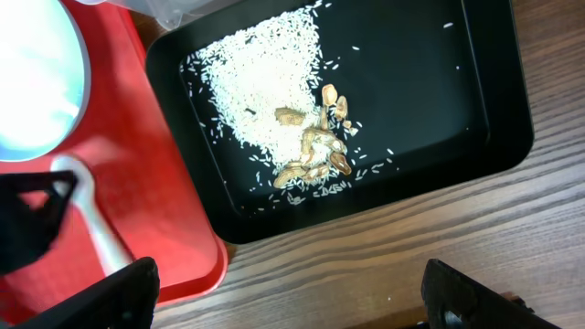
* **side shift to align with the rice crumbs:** left 2 cm
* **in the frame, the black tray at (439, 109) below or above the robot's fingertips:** above
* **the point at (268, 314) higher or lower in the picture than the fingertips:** lower
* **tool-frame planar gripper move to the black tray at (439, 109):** right 13 cm / up 1 cm
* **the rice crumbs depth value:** 26 cm
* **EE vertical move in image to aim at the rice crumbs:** up
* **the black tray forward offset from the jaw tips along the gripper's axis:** 18 cm
